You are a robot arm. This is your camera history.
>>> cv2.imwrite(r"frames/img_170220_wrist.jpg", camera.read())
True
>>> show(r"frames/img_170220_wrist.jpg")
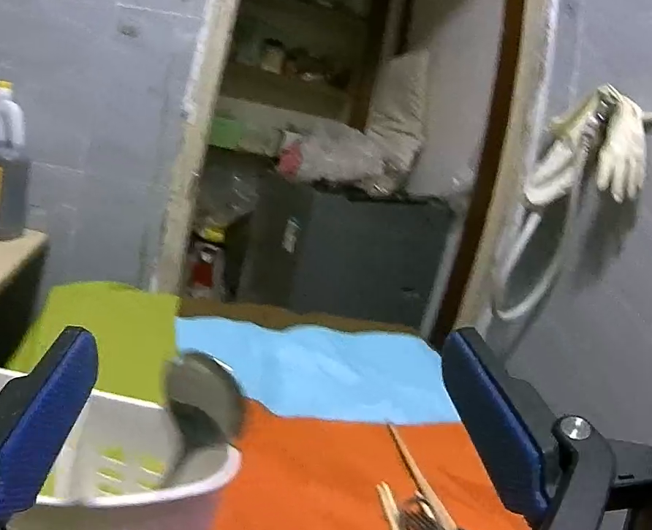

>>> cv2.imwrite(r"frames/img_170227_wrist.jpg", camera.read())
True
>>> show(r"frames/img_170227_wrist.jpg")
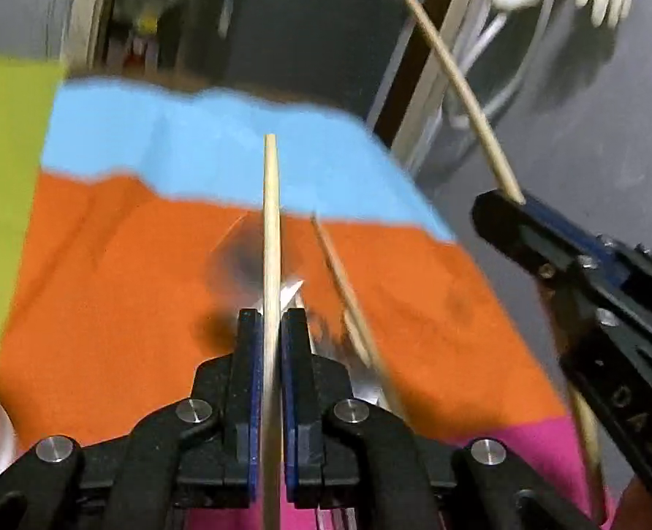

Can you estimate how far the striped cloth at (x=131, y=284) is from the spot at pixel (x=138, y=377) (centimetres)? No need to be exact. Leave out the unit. 6
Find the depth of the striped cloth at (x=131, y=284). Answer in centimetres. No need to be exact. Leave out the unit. 23
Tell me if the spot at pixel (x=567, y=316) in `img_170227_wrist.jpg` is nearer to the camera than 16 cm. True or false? true
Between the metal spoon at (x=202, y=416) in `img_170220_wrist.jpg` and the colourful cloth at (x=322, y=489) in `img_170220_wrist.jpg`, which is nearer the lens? metal spoon
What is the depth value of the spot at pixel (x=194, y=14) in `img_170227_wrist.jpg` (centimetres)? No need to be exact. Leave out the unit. 124
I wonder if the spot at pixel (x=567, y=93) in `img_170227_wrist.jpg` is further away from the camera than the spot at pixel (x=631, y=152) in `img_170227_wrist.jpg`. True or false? true
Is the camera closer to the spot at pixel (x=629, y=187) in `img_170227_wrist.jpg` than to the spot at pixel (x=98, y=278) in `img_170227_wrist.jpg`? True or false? false
